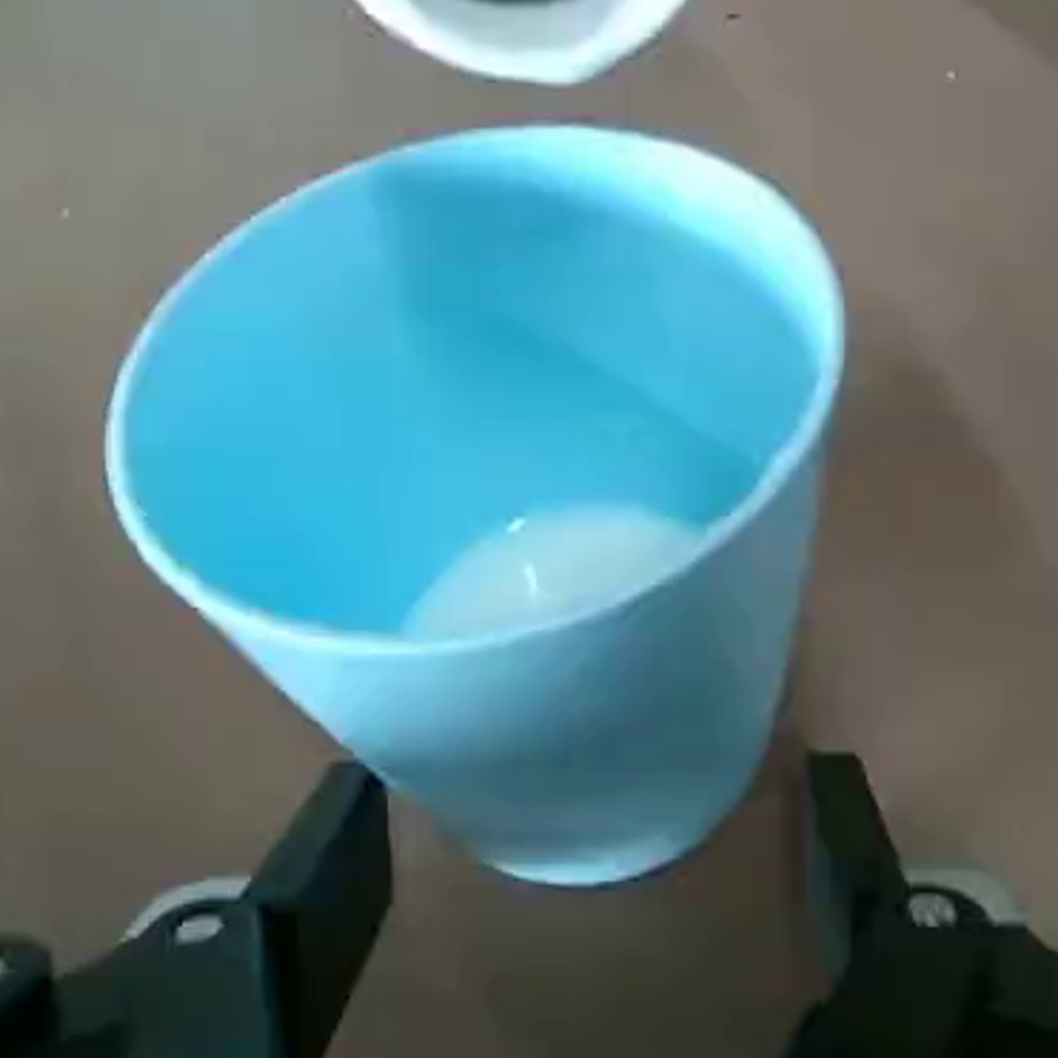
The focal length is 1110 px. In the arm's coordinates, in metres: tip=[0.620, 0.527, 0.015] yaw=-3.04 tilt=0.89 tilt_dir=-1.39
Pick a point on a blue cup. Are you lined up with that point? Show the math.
Blue cup: pixel (491, 457)
Going straight down, the gripper lands at: (615, 827)
Offset right in the picture ≈ -0.014 m
Offset up in the picture ≈ 0.040 m
Picture right, in the arm's axes = (cos(yaw), sin(yaw)) = (cos(-3.04), sin(-3.04)) = (-0.995, -0.101)
Picture up, in the arm's axes = (-sin(yaw), cos(yaw)) = (0.101, -0.995)
Move = offset right × picture right + offset up × picture up = -0.014 × (-0.995, -0.101) + 0.040 × (0.101, -0.995) = (0.018, -0.038) m
Goal = tip + move = (0.620, 0.527) + (0.018, -0.038) = (0.638, 0.489) m
Length of the move = √(0.018² + (-0.038)²) = 0.042 m
Lined up (within 0.02 m)? 0.042 ≥ 0.02, so no
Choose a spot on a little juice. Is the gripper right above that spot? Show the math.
Little juice: pixel (560, 566)
Going straight down, the gripper lands at: (615, 827)
Offset right in the picture ≈ -0.007 m
Offset up in the picture ≈ 0.032 m
Picture right, in the arm's axes = (cos(yaw), sin(yaw)) = (cos(-3.04), sin(-3.04)) = (-0.995, -0.101)
Picture up, in the arm's axes = (-sin(yaw), cos(yaw)) = (0.101, -0.995)
Move = offset right × picture right + offset up × picture up = -0.007 × (-0.995, -0.101) + 0.032 × (0.101, -0.995) = (0.010, -0.031) m
Goal = tip + move = (0.620, 0.527) + (0.010, -0.031) = (0.630, 0.496) m
Length of the move = √(0.010² + (-0.031)²) = 0.033 m
Lined up (within 0.02 m)? 0.033 ≥ 0.02, so no
